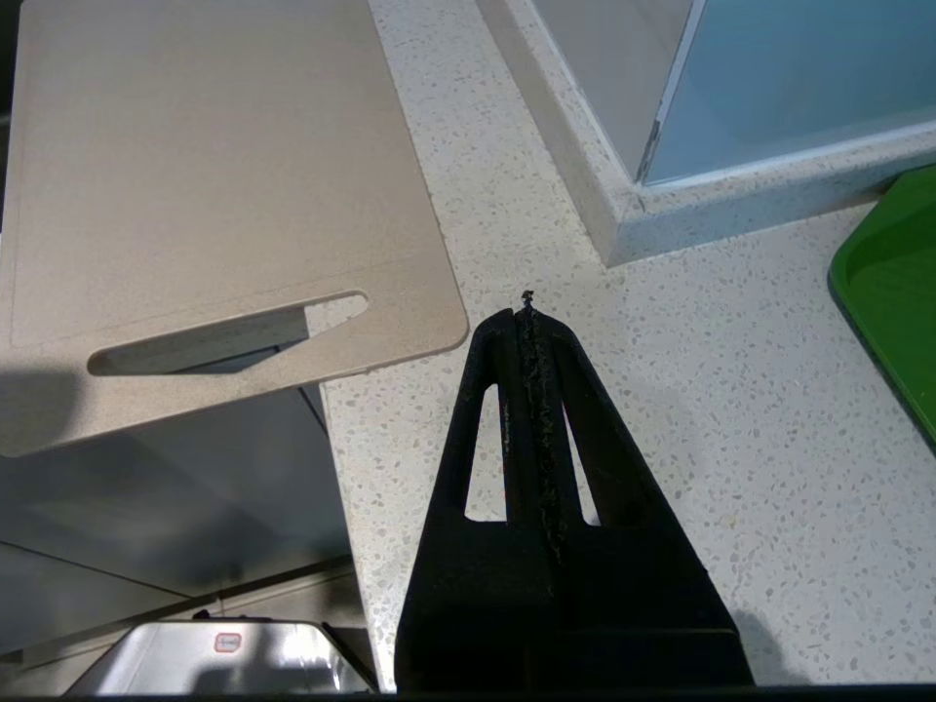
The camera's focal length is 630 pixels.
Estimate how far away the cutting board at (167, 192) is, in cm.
37.6
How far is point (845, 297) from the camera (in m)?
0.326
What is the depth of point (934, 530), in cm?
27.9
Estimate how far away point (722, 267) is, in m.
0.349
